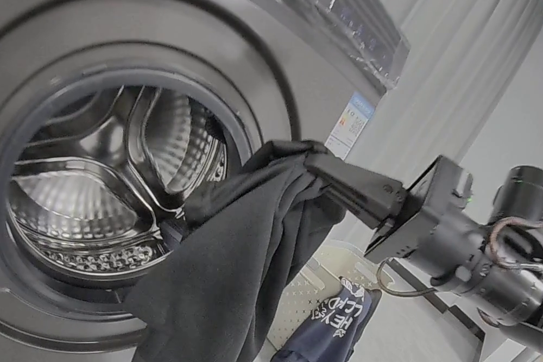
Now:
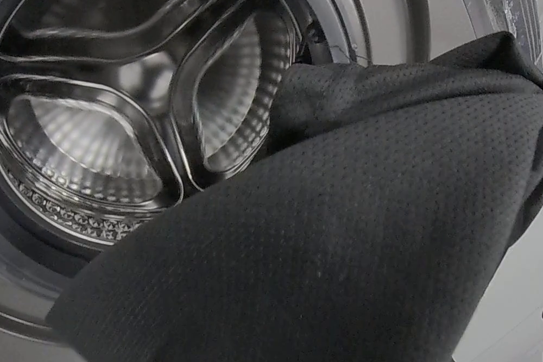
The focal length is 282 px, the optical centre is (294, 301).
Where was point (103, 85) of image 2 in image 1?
[71, 156]
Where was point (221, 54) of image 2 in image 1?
[156, 102]
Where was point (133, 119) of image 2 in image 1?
[100, 173]
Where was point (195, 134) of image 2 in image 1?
[152, 167]
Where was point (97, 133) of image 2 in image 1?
[74, 189]
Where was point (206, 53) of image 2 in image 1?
[144, 108]
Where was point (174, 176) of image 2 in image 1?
[144, 206]
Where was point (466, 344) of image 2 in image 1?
hidden
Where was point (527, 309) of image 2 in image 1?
hidden
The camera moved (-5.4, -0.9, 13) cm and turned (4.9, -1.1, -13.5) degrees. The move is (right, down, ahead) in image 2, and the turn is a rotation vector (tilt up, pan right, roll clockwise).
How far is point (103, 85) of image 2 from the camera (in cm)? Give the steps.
Same point in image 1: (71, 156)
Lens distortion: too large to triangulate
Depth by eye ≈ 29.0 cm
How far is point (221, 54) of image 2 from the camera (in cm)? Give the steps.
Same point in image 1: (156, 102)
Lens distortion: too large to triangulate
Depth by eye ≈ 34.1 cm
